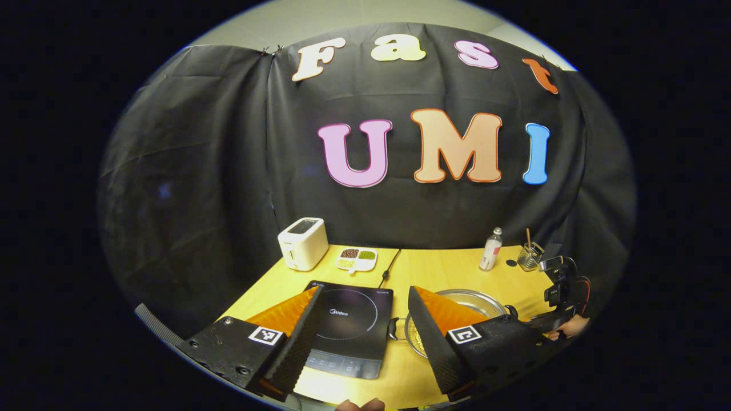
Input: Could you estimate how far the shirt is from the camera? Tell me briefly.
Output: No shirt in view, so I can't say.
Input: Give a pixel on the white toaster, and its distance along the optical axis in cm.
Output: (302, 242), 59.1 cm
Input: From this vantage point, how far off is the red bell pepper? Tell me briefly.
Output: No red bell pepper in view, so I can't say.
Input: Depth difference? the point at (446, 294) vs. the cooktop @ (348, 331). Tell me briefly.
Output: by 6.4 cm
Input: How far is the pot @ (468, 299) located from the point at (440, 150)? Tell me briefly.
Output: Estimated: 54.9 cm.
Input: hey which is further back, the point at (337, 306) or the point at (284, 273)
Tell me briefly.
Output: The point at (284, 273).
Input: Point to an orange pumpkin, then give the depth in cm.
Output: I can't spot any orange pumpkin.
